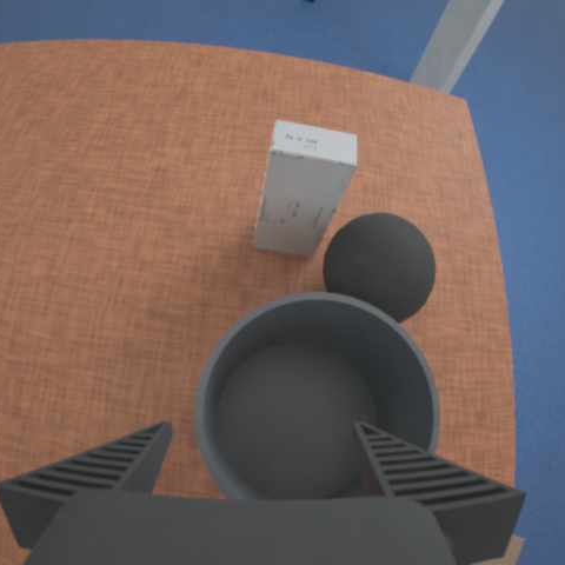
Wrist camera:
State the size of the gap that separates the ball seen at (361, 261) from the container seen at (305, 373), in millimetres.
7 millimeters
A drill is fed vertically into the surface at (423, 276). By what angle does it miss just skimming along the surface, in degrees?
52 degrees
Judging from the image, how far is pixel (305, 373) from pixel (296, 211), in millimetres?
96 millimeters
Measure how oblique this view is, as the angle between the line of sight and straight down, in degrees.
24 degrees
